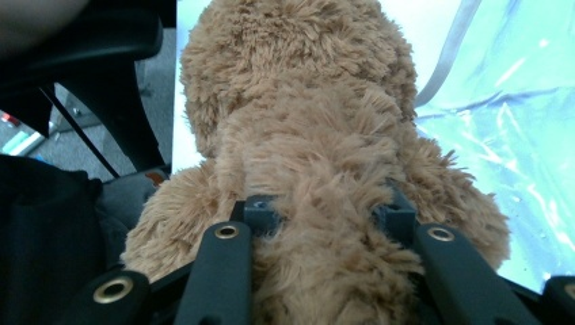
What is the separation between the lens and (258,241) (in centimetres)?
7.9

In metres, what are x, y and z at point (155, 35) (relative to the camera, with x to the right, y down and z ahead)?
(-0.162, -0.156, 0.359)

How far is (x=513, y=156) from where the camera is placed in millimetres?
258

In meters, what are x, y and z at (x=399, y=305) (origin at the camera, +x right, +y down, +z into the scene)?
(0.025, 0.032, 0.066)

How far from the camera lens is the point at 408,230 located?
0.258 feet

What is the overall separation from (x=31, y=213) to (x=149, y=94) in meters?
1.235

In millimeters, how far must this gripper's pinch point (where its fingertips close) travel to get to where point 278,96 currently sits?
34

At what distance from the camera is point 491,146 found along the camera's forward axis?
26.5 cm

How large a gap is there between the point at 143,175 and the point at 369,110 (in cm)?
37.7

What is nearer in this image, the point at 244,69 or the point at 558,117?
the point at 244,69

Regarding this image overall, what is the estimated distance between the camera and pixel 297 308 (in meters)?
0.067

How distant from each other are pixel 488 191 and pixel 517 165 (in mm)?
38

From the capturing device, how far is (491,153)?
26.2cm

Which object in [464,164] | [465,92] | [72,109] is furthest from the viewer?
[72,109]

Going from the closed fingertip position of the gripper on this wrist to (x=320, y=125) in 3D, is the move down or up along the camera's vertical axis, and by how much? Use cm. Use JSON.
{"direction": "up", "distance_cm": 1.9}

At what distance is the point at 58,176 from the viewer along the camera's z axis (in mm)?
317

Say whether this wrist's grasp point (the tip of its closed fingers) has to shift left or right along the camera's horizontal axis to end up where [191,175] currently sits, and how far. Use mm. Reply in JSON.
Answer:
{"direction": "left", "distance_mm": 56}

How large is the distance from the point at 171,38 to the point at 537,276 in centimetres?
173.3

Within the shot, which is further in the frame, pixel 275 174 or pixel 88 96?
pixel 88 96

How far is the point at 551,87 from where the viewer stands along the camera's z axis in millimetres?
289

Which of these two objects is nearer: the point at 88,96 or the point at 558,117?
the point at 558,117

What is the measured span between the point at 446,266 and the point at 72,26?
464 millimetres

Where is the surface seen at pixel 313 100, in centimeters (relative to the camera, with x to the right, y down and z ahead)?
(1.0, -2.2, 10.6)

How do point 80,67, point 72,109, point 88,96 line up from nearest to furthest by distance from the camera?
1. point 80,67
2. point 88,96
3. point 72,109

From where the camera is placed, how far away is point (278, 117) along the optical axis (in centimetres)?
10.5

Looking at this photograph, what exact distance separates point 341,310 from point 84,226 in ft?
1.011

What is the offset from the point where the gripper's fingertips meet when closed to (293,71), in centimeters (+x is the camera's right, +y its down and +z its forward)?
(-0.6, -4.4, 0.8)
